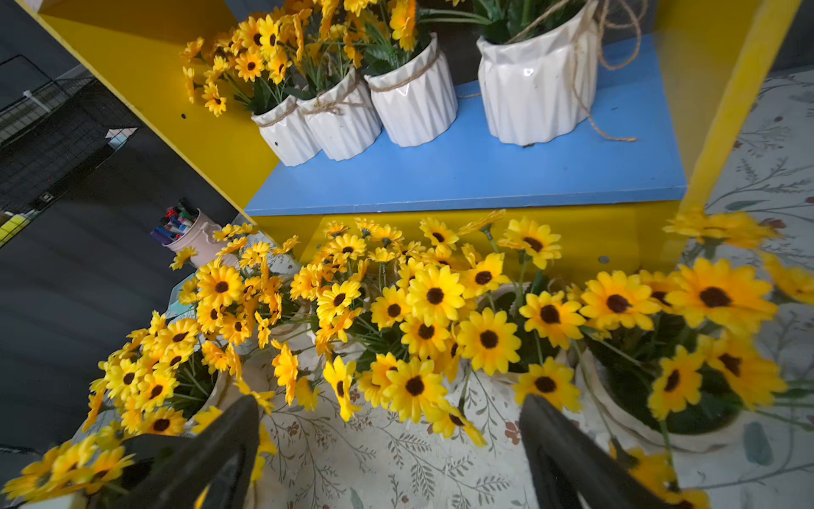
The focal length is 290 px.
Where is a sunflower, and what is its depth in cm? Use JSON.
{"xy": [719, 294], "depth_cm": 14.2}
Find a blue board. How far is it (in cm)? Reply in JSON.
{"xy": [464, 170], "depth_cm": 28.0}
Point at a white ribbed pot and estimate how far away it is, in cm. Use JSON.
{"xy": [527, 76], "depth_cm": 22.1}
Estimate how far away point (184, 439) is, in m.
0.230
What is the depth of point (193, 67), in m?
0.376
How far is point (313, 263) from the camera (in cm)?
33.6
